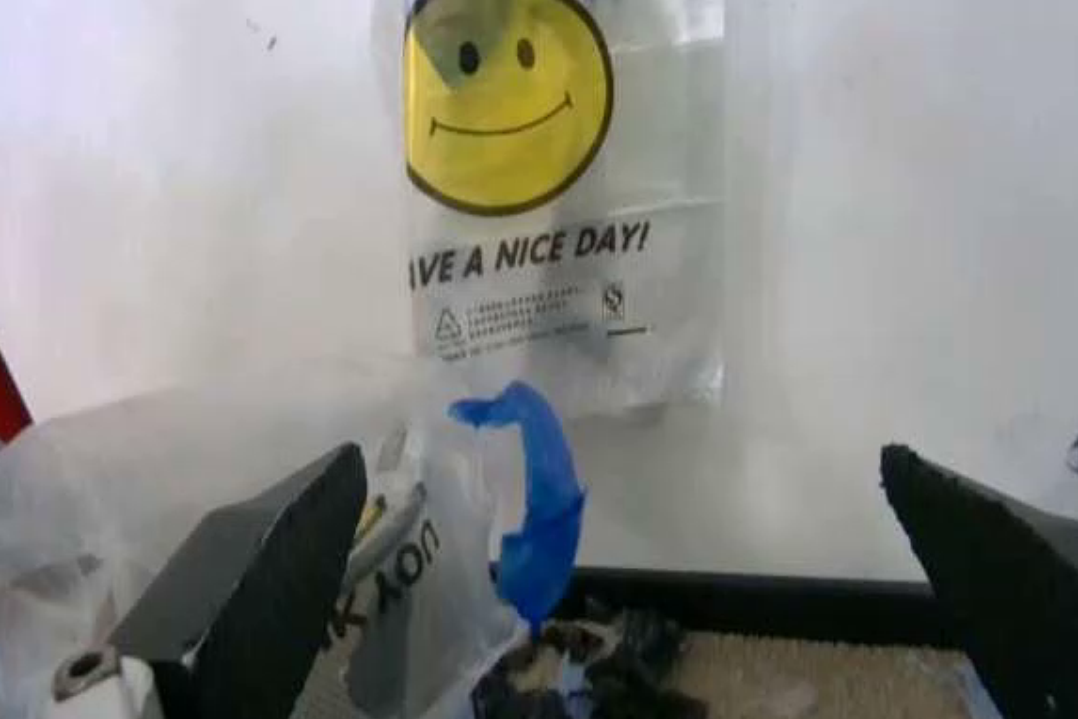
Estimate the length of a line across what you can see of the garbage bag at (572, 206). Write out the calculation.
Real size: about 22.2 cm
Edges: (407, 206), (723, 206)
Size in pixels = 723 - 407 = 316 px
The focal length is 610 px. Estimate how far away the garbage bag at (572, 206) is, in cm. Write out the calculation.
Distance = focal length * real size / size in pixels = 610 * 22.2 / 316 = 42.9 cm
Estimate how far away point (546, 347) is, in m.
0.466
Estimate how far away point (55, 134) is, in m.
0.614
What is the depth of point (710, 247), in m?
0.444
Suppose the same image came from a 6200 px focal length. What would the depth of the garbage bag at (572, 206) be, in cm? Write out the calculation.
Distance = focal length * real size / size in pixels = 6200 * 22.2 / 316 = 435.6 cm
